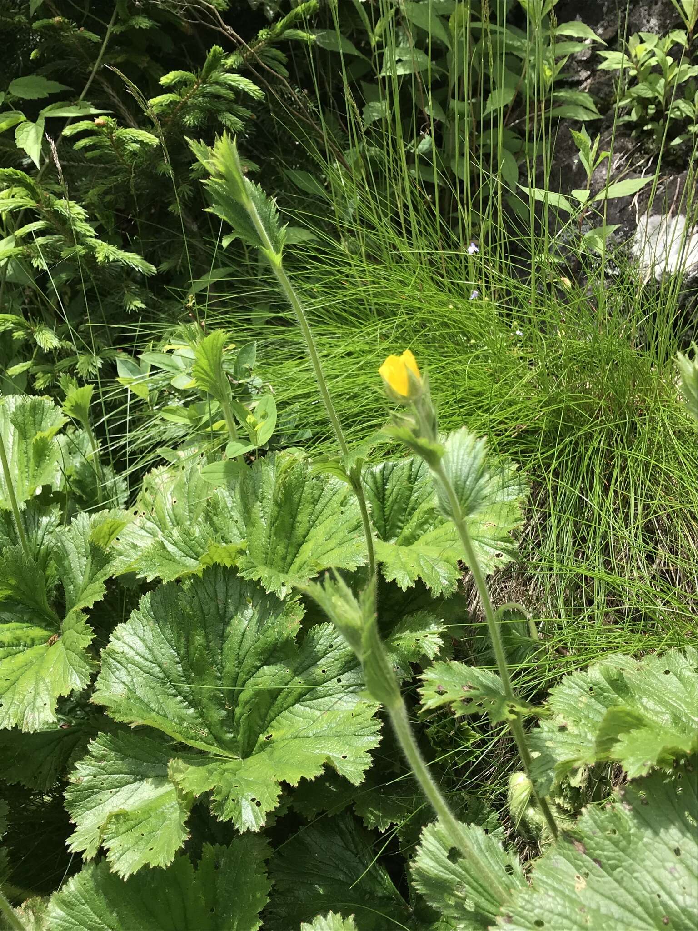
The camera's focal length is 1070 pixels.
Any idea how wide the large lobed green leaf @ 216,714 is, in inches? 5.7
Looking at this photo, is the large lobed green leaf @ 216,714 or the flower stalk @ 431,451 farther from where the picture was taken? large lobed green leaf
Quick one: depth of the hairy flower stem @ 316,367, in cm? 44.2
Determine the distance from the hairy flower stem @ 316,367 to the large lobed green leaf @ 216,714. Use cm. 16.1
